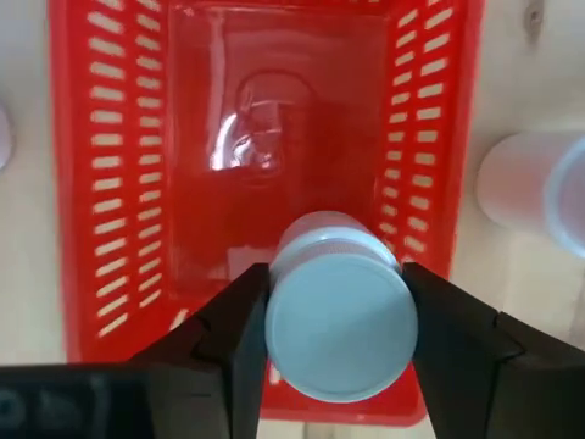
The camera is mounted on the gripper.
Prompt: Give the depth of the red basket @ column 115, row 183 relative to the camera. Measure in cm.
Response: 13.2

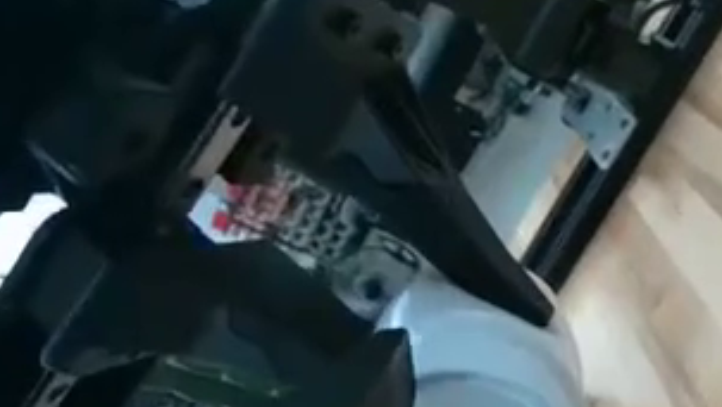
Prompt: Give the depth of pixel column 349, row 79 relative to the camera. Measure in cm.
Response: 15.9

